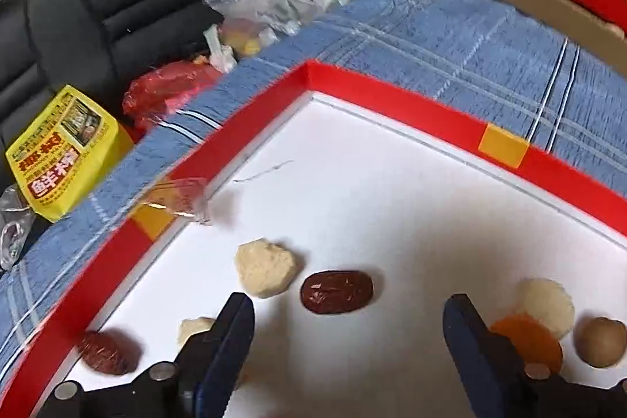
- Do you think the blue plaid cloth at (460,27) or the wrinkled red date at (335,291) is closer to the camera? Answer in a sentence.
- Comparing how far the blue plaid cloth at (460,27) and the wrinkled red date at (335,291) are from the camera, the nearer is the wrinkled red date.
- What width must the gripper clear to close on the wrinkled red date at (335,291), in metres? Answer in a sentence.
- The physical width of the wrinkled red date at (335,291) comes out to 0.017 metres.
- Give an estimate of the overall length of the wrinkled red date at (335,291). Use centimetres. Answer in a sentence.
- The overall length of the wrinkled red date at (335,291) works out to 2.8 centimetres.
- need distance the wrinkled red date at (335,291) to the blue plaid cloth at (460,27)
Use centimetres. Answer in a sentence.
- The direct distance between the wrinkled red date at (335,291) and the blue plaid cloth at (460,27) works out to 26.2 centimetres.
